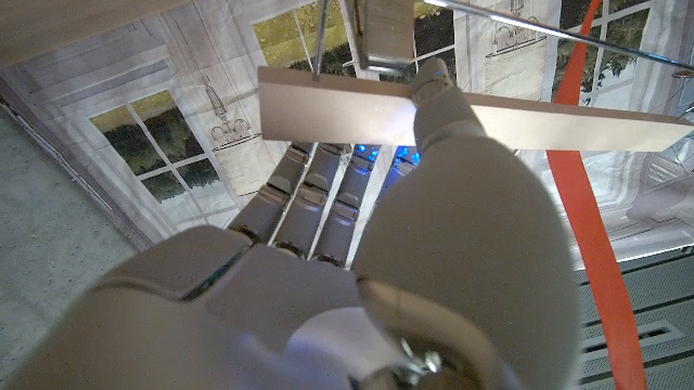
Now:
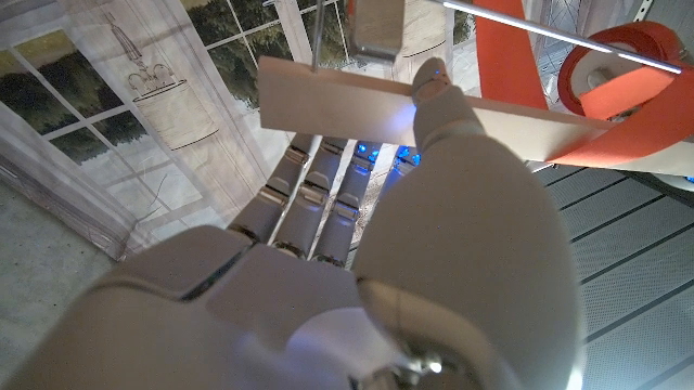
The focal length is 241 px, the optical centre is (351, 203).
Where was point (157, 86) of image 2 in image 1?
[235, 138]
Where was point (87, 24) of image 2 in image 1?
[187, 85]
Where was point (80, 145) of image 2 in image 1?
[163, 186]
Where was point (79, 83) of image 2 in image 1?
[172, 134]
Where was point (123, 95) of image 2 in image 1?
[205, 145]
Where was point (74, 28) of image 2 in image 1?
[177, 89]
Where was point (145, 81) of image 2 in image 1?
[225, 134]
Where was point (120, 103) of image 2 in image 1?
[202, 152]
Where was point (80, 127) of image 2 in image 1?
[166, 170]
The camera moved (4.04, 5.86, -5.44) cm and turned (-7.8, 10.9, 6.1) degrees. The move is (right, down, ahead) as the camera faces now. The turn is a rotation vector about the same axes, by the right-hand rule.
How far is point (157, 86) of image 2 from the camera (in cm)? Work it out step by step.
Match in image 1: (235, 138)
Lens distortion: small, but non-square pixels can throw off triangulation
Estimated depth ~ 47.6 cm
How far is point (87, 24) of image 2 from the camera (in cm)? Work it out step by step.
Match in image 1: (187, 85)
Lens distortion: small, but non-square pixels can throw off triangulation
Estimated depth ~ 40.2 cm
